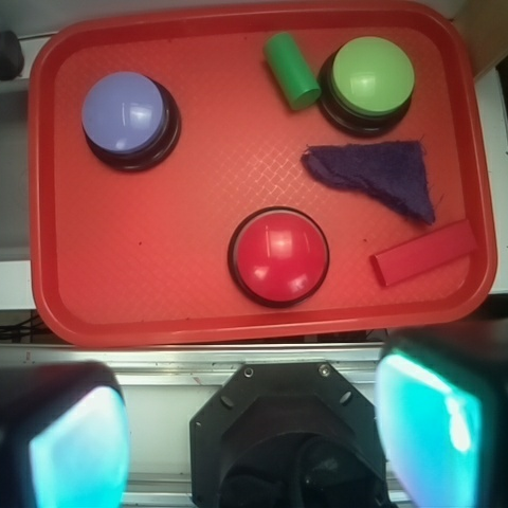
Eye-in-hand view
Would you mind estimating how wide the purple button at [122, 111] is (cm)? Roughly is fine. It measures about 7 cm.
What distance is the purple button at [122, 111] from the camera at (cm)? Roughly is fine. Maybe 29 cm.
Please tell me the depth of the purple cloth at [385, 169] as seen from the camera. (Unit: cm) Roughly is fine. Its depth is about 30 cm.
